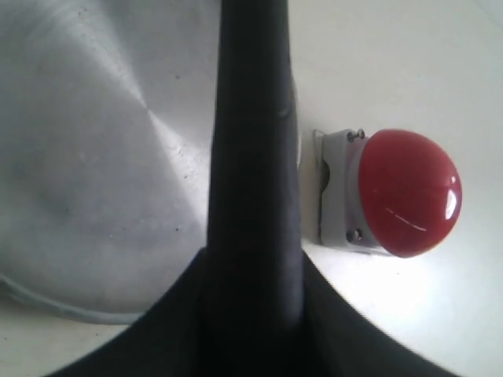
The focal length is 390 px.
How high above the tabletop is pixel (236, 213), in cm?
~12.4 centimeters

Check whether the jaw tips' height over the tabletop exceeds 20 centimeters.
Nope

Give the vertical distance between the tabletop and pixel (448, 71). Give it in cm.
~0.0 centimeters

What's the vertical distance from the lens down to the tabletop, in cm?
~18.6 centimeters

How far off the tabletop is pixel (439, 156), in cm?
~7.0 centimeters

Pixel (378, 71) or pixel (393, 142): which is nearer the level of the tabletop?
Pixel (378, 71)

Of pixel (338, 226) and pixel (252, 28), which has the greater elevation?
Pixel (252, 28)

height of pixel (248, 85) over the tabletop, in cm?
~12.5 centimeters

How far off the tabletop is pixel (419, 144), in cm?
~6.3 centimeters

